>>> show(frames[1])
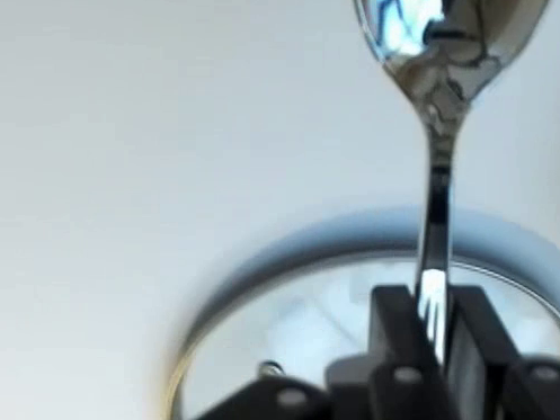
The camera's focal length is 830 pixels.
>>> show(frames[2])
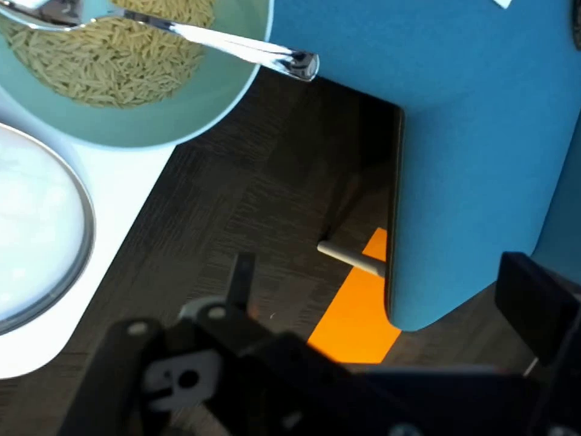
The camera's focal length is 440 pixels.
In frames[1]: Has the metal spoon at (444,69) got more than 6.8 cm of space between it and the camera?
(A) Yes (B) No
(A)
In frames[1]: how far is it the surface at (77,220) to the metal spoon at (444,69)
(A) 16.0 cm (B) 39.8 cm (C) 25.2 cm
(A)
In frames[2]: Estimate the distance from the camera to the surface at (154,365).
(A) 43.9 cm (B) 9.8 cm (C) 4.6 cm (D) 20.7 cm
(B)
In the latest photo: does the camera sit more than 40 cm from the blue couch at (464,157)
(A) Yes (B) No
(A)
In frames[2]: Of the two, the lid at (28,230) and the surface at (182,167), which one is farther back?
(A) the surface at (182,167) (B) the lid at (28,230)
(A)
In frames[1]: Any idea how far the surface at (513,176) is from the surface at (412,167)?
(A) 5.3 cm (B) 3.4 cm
(B)
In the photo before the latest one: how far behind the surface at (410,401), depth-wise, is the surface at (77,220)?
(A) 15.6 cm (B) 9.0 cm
(A)
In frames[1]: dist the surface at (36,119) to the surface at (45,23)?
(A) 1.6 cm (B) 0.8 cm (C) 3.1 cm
(C)
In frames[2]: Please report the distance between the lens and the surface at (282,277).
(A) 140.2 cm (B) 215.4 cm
(A)
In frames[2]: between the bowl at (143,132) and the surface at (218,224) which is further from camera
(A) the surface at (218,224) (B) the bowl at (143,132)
(A)
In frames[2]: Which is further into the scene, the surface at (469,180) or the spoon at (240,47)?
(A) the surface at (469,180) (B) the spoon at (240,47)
(A)
